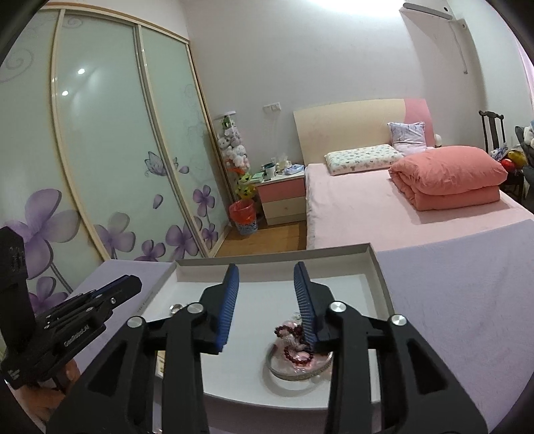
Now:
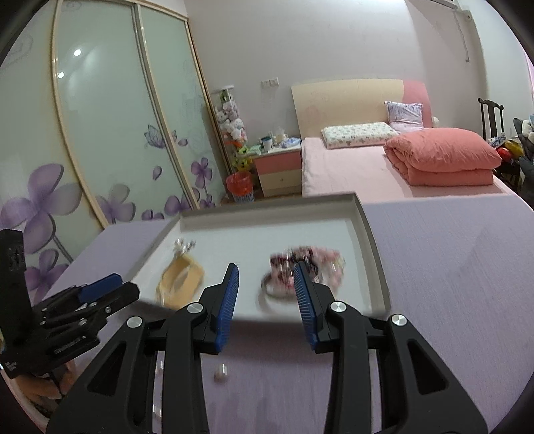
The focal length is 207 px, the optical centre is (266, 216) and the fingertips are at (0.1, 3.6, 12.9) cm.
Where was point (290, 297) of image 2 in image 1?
[298, 378]
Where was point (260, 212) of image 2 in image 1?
[265, 265]
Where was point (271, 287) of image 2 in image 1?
[276, 360]
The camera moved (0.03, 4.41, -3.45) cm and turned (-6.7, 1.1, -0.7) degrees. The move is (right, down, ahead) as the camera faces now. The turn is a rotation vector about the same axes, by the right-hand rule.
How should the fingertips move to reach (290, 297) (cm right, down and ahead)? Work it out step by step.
In image 1: (298, 378)
Lens distortion: too large to triangulate
Depth by eye ~ 19.8 cm
Right of the camera ~ 2.4 cm
Down from the camera ~ 8.3 cm
From the fingertips = (right, down, depth) - fingertips = (2.4, 8.3, 19.8) - (0.1, 3.6, 12.9) = (2.3, 4.7, 6.9) cm
Between the fingers? no
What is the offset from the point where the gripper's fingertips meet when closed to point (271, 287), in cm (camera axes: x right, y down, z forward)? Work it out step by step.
In image 1: (276, 360)
Lens distortion: too large to triangulate
Depth by eye ~ 21.6 cm
Right of the camera ~ 0.5 cm
Down from the camera ~ 7.7 cm
From the fingertips = (right, down, depth) - fingertips = (0.5, 7.7, 21.6) - (0.1, 3.6, 12.9) = (0.4, 4.1, 8.7) cm
Between the fingers? no
